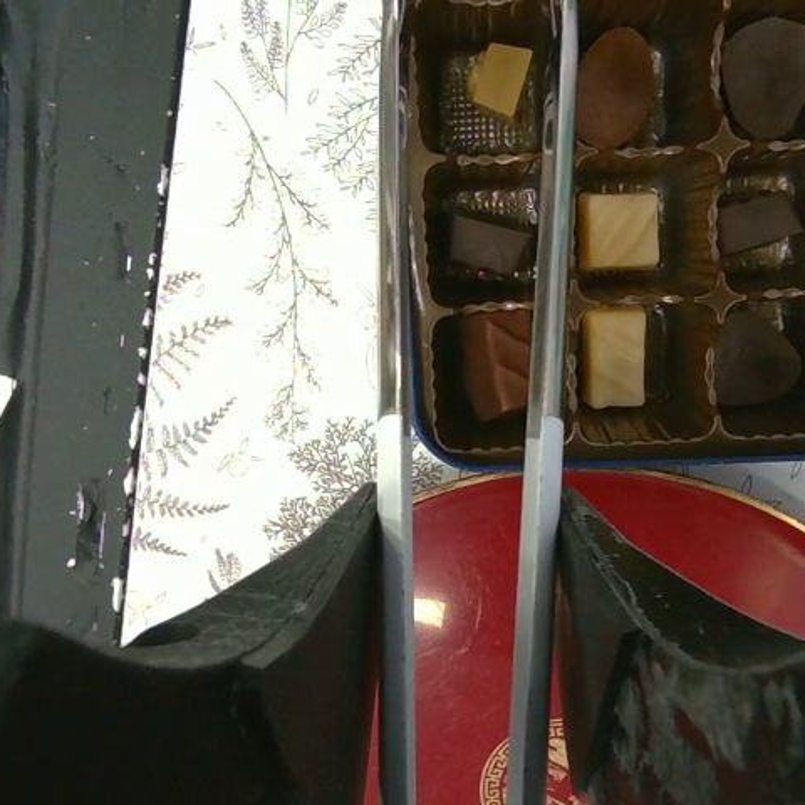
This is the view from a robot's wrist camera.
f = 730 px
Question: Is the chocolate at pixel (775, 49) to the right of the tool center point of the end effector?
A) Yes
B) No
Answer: A

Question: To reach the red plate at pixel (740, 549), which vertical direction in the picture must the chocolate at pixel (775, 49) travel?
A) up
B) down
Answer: B

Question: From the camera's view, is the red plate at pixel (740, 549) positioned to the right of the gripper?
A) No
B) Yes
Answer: B

